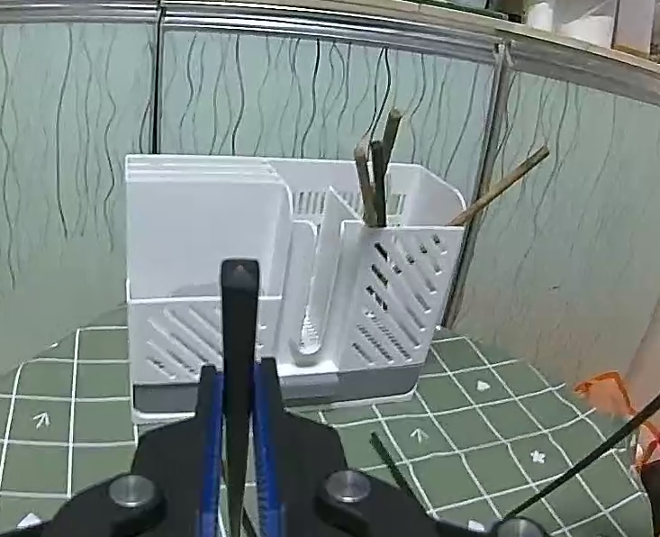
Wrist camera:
Estimate the distance from the camera to the surface at column 397, row 473. Answer in centimetres. Roughly is fine. Just the number. 38
Could you estimate how far the surface at column 22, row 157 is from the camera (centimetres)? Roughly is fine. Just the number. 67
What depth does the camera see the surface at column 430, row 314 at (centimetres)? Roughly is fine. Just the number. 43
Please estimate how far the surface at column 118, row 141 lies from the surface at column 185, row 11. Answer in centimetres. Roughly is fine. Just the number. 19
The surface at column 303, row 192 and the surface at column 452, row 180: how much farther off is the second one (centimetres)? Roughly is fine. Just the number. 32
Please tell me the depth of the surface at column 185, row 11 as seen from the camera. Answer in centimetres. Roughly is fine. Just the number. 62
